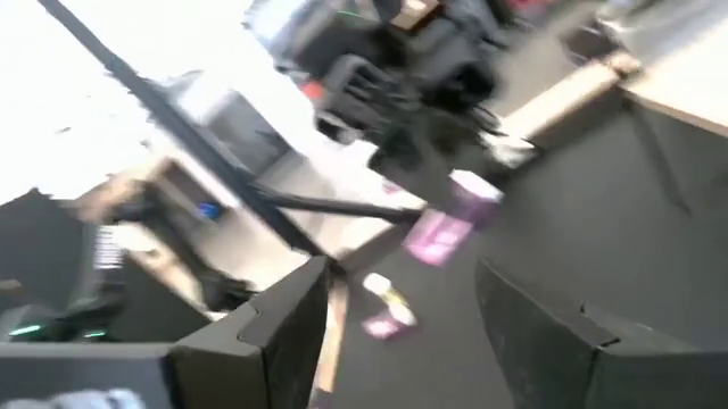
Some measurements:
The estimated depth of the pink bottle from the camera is 25.0 cm.
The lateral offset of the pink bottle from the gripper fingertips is 6.6 cm to the right.
